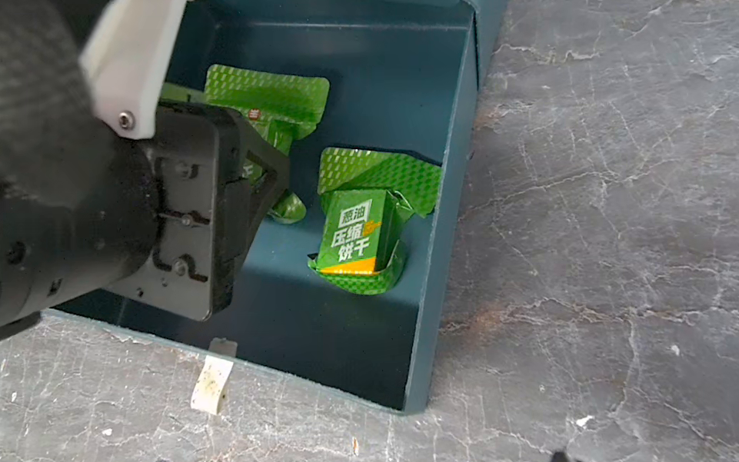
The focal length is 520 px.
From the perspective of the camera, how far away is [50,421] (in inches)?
11.31

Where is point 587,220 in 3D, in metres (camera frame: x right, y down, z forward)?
(0.104, -0.005, 0.252)

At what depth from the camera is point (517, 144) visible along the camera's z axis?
0.897 ft

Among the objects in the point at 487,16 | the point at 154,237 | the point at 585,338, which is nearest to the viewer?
the point at 154,237

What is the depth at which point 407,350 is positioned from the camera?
25.2 centimetres

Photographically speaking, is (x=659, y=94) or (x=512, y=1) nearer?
(x=659, y=94)

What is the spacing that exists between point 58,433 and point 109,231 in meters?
0.183

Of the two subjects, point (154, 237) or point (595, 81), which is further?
point (595, 81)

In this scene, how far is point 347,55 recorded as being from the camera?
314 mm

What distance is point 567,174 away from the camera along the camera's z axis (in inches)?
10.32

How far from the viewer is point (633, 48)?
0.900ft

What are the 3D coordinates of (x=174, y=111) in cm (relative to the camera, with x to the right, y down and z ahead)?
(-6.7, -3.8, 17.3)

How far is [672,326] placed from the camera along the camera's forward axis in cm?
23.0

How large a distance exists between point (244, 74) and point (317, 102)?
4.6cm

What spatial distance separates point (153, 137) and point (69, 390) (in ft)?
0.615

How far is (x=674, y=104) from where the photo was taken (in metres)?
0.260

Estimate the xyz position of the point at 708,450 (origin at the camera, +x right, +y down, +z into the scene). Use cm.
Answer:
(13.4, 8.1, 21.3)

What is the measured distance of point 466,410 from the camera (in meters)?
0.239

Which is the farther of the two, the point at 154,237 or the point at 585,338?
the point at 585,338

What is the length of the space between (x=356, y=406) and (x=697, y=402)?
0.144 metres

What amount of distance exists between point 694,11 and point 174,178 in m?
0.270

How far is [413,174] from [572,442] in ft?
0.439

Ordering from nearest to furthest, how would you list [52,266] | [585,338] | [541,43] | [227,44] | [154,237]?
[52,266], [154,237], [585,338], [541,43], [227,44]
